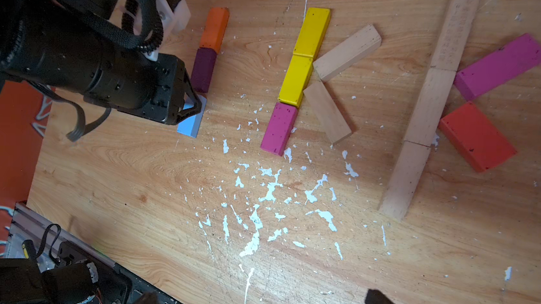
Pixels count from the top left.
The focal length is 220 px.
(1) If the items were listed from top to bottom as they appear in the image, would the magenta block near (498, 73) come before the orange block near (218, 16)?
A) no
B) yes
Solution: A
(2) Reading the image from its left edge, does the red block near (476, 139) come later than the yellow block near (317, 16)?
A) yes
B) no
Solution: A
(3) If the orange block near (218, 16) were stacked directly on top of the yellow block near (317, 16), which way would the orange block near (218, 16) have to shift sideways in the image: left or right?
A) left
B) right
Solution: B
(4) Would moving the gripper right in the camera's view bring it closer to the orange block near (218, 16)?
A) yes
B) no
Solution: B
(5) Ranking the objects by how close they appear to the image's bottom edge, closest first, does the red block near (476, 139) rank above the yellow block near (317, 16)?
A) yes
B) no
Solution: A
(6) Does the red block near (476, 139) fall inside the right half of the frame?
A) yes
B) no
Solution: A
